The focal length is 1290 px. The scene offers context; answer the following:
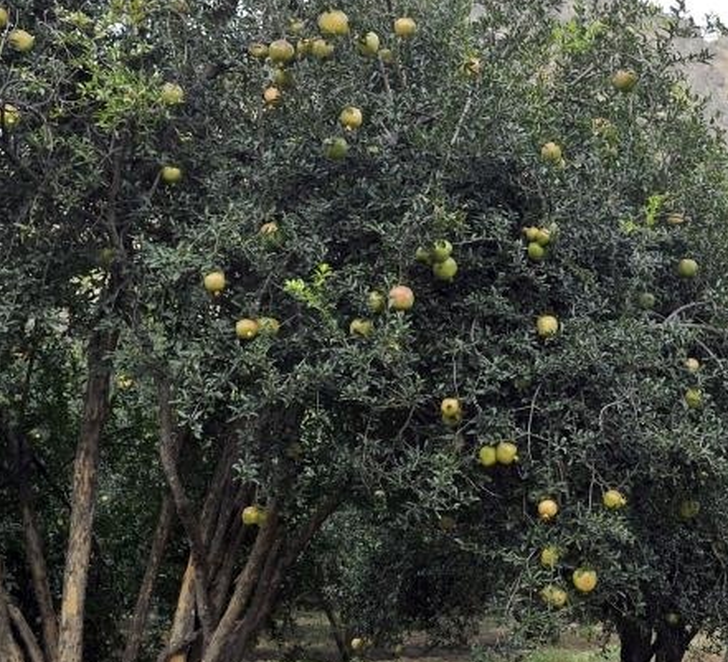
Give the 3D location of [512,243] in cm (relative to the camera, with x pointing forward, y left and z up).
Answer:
(637, -72, 43)

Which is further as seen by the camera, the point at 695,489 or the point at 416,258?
the point at 695,489

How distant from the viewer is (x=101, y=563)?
10.3 metres

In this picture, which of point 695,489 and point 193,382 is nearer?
point 193,382

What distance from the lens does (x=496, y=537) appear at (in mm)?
6866

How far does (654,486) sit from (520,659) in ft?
4.10

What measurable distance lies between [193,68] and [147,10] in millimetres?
395

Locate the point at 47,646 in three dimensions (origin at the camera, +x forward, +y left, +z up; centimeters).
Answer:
(755, 188, -187)

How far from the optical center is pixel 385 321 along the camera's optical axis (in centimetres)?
599

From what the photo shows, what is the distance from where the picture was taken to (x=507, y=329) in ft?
21.4

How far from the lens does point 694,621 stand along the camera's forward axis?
973 centimetres

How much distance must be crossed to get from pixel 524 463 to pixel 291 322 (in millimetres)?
1340

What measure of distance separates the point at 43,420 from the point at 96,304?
216 cm

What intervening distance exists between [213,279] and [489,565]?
8.40 feet

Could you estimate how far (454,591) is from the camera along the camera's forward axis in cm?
1195

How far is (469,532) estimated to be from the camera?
7.18 m

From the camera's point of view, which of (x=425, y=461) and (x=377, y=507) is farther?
(x=377, y=507)

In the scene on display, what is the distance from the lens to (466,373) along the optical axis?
20.9ft

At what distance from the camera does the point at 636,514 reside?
701 cm

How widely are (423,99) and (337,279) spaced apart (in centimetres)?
101

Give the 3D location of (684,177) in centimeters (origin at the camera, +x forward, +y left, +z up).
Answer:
(713, -174, 83)
